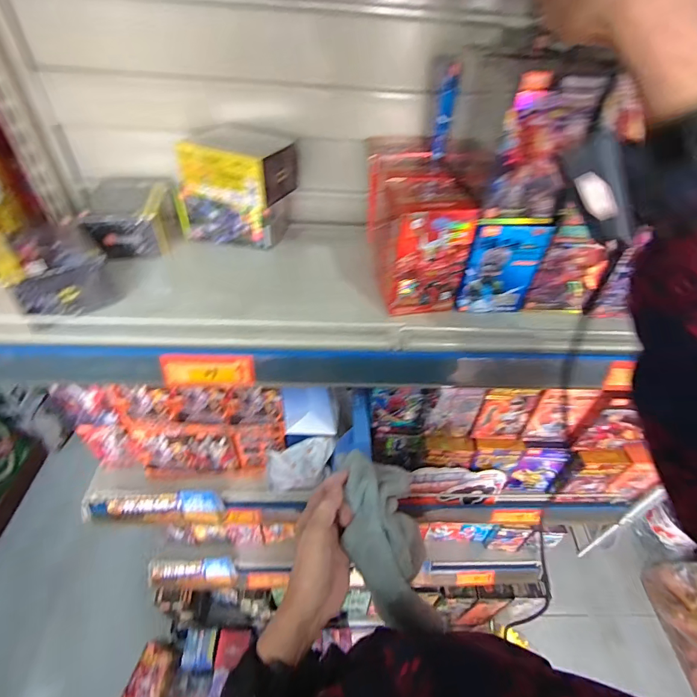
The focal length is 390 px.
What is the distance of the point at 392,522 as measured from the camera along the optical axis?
0.401m

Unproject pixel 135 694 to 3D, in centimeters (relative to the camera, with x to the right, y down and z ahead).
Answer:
(-49.7, 80.9, 92.0)

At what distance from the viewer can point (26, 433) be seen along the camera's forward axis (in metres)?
1.418

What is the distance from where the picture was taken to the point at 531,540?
939mm

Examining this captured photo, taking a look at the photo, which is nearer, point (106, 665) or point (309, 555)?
point (309, 555)

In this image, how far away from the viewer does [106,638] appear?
1.147 meters

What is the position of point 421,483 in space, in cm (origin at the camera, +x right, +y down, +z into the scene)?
(11.5, 21.4, 62.4)

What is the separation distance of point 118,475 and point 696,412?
0.746 m

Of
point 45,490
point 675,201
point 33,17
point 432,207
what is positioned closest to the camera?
point 675,201

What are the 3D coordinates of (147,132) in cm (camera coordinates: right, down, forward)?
(-29.4, -31.6, 57.6)

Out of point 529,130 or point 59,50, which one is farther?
point 59,50

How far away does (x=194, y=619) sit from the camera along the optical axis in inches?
40.00

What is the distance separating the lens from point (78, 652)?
1.088m

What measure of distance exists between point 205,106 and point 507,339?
552 millimetres

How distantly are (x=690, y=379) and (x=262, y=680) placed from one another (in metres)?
0.373

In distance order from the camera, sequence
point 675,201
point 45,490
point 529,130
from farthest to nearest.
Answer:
1. point 45,490
2. point 529,130
3. point 675,201

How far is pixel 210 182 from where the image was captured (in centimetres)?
46.0

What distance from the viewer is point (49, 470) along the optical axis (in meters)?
1.437

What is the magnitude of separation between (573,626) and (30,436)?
1.955m

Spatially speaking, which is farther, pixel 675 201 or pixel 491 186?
pixel 491 186

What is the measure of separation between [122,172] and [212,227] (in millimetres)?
195

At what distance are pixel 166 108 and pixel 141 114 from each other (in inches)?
1.43

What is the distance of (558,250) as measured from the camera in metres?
0.404
